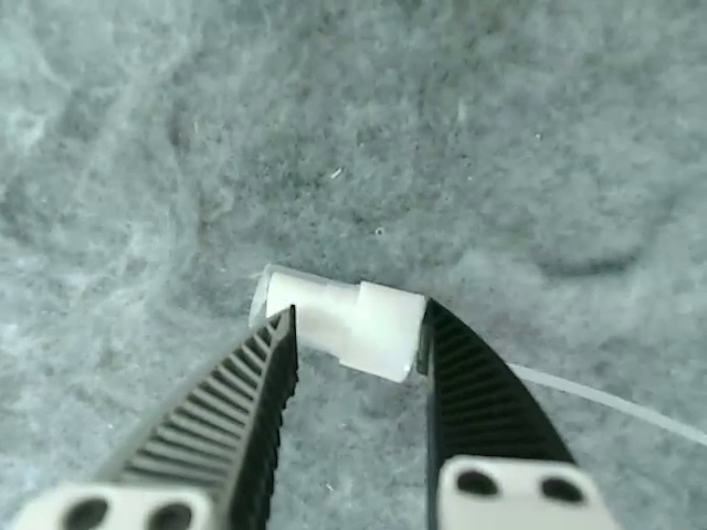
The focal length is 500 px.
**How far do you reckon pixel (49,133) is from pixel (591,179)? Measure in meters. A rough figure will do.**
It comes to 0.13 metres.

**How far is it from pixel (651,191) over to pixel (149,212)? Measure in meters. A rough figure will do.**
Just about 0.12 metres.

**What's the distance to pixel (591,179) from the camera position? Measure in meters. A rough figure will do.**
Looks like 0.12 metres.

